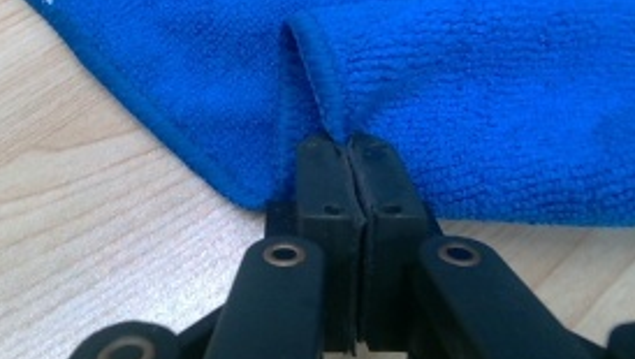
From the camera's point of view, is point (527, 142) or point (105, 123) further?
point (105, 123)

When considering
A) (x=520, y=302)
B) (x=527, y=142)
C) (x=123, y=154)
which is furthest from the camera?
(x=123, y=154)

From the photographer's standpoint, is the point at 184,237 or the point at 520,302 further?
the point at 184,237

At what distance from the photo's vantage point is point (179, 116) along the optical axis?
12.5 centimetres

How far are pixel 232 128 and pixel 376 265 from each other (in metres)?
0.052

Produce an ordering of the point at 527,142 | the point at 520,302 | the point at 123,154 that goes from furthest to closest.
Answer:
the point at 123,154, the point at 527,142, the point at 520,302

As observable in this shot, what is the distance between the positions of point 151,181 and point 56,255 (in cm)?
2.8

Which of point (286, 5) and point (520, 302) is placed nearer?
point (520, 302)

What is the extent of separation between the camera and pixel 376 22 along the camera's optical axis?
0.334 feet

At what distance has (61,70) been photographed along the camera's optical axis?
0.427 feet

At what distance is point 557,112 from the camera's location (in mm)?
108

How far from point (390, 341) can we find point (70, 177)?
0.087 m

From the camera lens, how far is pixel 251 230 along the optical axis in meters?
0.120

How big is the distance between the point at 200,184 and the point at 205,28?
0.043 metres

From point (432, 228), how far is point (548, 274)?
0.175ft

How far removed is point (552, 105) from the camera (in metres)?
0.109

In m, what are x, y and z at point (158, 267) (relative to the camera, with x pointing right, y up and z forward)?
(-0.037, -0.020, 0.116)

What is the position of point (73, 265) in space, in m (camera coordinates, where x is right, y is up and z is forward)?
(-0.057, -0.020, 0.115)

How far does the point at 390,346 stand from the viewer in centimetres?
8.3

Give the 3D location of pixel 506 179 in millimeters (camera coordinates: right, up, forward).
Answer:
(36, 0, 99)

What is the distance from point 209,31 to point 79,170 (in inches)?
1.94

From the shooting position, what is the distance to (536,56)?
0.368ft

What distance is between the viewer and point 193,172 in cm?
12.4
